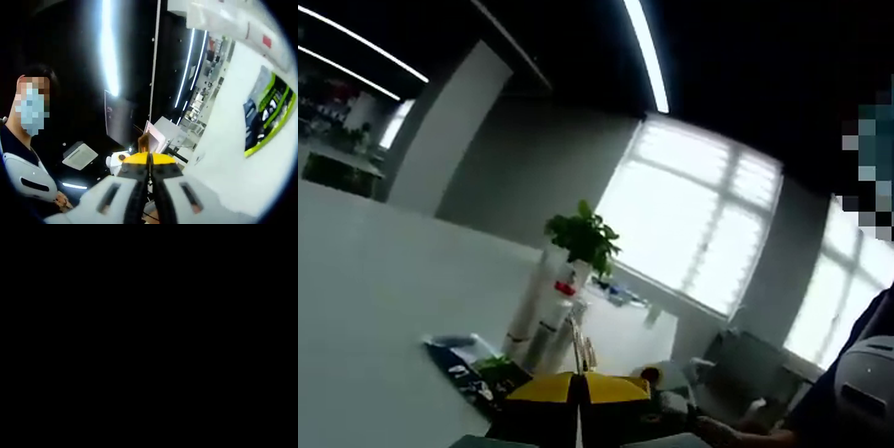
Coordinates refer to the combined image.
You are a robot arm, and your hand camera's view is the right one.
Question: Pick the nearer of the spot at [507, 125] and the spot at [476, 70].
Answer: the spot at [476, 70]

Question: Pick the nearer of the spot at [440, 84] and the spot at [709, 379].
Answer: the spot at [709, 379]

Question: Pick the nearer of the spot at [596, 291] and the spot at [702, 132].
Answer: the spot at [596, 291]

